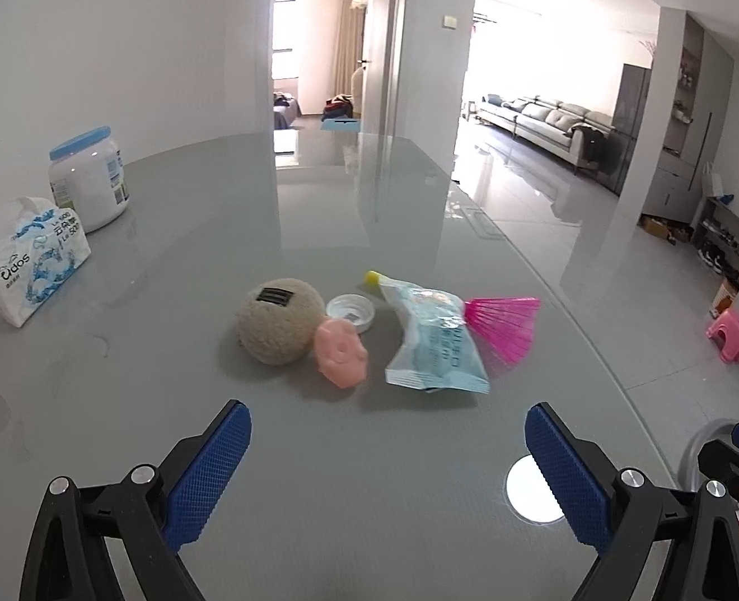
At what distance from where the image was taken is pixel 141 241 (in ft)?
1.317

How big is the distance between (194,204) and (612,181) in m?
4.465

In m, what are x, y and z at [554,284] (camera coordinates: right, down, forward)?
(1.013, -0.094, 1.693)

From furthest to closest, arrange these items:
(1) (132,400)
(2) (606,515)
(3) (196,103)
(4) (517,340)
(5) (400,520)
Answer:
(3) (196,103)
(4) (517,340)
(1) (132,400)
(5) (400,520)
(2) (606,515)

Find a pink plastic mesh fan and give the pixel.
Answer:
(504, 325)

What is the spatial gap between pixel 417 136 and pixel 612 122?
3.182m

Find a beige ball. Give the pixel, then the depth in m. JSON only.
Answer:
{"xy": [274, 321], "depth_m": 0.234}

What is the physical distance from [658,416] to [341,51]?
20.109 ft

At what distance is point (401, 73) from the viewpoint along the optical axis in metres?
1.761

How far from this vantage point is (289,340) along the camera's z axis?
0.234m

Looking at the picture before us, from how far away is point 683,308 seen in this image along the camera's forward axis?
5.160 ft

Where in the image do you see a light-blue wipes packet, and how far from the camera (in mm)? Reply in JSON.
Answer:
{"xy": [434, 345], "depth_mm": 230}

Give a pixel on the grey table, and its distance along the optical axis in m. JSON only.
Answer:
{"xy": [366, 521], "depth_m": 0.166}

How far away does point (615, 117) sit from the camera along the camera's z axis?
301.6cm

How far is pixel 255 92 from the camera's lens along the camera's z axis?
68.26 inches

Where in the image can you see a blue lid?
(80, 143)

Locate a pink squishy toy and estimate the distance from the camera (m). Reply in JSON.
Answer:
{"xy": [341, 354], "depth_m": 0.227}

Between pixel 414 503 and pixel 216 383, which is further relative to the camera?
pixel 216 383

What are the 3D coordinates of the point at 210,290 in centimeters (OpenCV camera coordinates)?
(-16.2, -1.1, 32.4)

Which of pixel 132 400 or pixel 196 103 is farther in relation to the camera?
pixel 196 103

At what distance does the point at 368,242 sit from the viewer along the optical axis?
15.98 inches

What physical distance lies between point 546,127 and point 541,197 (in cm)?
218.8

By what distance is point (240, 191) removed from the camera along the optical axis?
1.737ft
